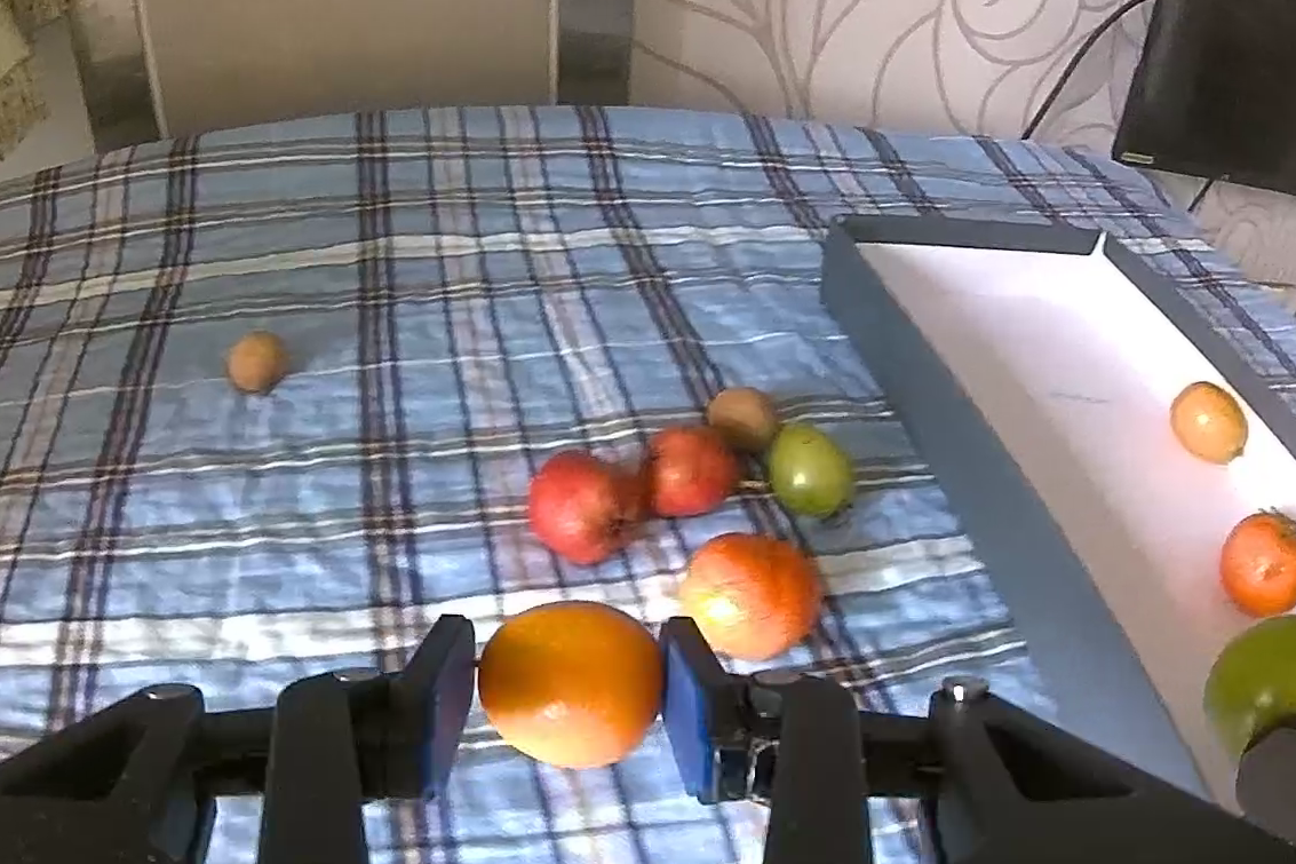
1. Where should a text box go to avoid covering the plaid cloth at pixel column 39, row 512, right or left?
right
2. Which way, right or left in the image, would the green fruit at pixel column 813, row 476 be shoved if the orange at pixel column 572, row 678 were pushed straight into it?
right
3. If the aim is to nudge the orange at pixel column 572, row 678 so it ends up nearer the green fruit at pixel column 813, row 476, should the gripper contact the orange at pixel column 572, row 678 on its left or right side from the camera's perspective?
left
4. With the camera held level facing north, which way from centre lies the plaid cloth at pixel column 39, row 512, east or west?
west
